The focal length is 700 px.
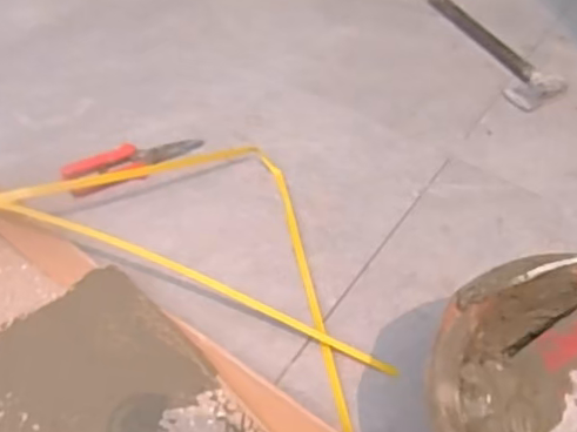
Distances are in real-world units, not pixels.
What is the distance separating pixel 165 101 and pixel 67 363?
0.413 m

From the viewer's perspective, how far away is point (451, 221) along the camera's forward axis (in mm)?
811

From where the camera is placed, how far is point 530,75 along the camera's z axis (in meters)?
0.988

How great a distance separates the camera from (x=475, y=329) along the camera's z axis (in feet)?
1.776

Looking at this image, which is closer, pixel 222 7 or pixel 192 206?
pixel 192 206

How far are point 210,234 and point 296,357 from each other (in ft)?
0.569

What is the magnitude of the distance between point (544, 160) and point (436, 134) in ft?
0.430

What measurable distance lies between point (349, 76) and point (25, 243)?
1.611ft

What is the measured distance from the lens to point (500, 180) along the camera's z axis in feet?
2.808

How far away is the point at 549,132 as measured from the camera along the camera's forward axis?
91.9 centimetres

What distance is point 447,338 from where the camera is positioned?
0.517 metres

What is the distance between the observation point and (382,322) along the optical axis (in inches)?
28.00

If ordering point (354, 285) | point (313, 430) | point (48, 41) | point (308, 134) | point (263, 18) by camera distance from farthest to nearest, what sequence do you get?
point (263, 18), point (48, 41), point (308, 134), point (354, 285), point (313, 430)

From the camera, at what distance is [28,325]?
641 mm

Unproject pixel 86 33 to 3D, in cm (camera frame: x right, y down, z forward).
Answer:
(-29.1, -26.2, 99.8)

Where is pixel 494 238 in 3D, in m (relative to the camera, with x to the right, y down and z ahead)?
(0.225, 0.026, 0.796)

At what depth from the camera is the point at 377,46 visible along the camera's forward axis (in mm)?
1025

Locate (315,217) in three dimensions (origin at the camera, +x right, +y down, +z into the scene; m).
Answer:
(0.029, 0.003, 0.794)

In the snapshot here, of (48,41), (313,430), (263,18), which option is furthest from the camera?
(263,18)

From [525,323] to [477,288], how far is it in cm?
7.4

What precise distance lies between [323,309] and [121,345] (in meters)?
0.205

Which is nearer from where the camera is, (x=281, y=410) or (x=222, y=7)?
(x=281, y=410)

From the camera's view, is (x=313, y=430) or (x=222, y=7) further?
(x=222, y=7)
